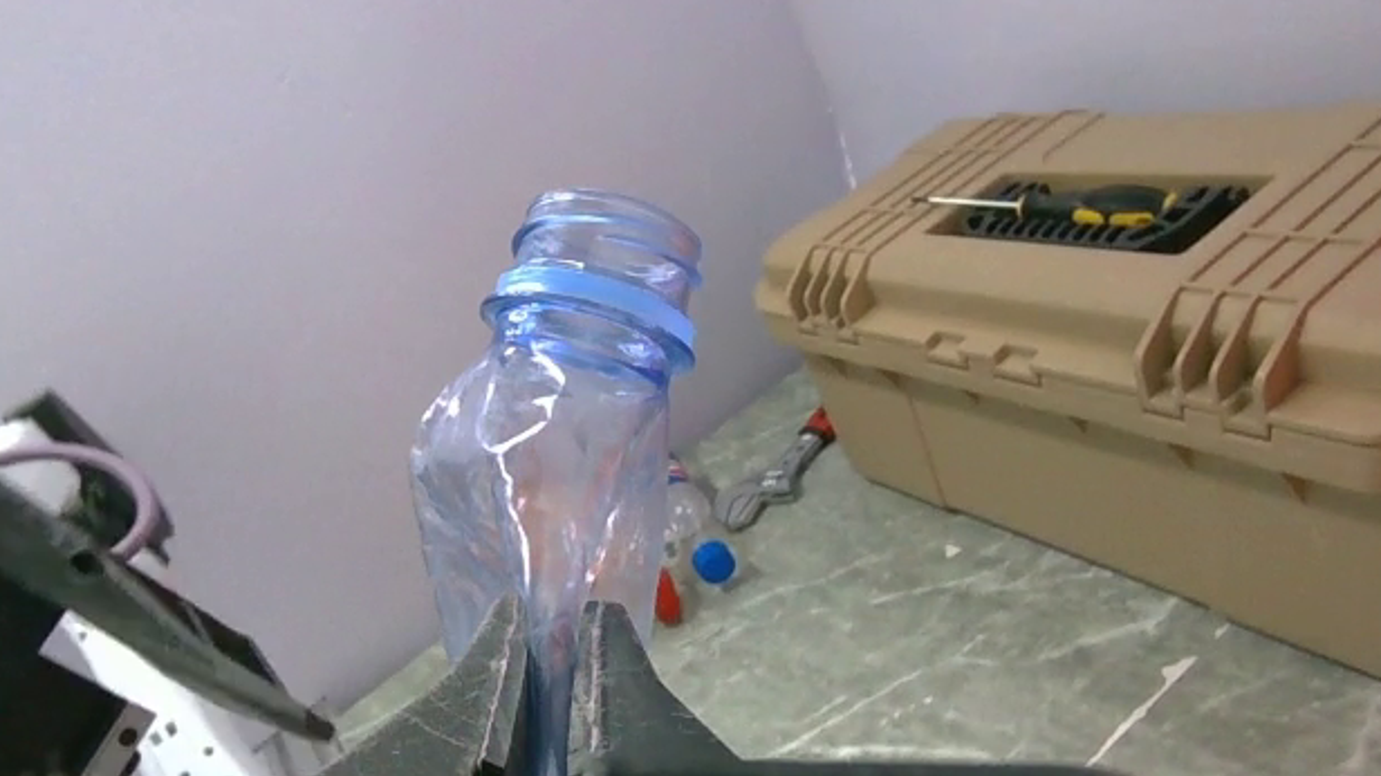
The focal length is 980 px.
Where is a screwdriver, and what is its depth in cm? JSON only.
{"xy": [1115, 205], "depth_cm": 52.6}
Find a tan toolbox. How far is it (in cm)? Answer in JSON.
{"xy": [1234, 411], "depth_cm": 42.1}
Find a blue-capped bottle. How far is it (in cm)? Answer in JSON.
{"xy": [539, 451], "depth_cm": 13.9}
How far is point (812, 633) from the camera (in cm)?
68.6
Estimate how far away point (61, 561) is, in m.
0.26
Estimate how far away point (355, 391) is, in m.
0.80
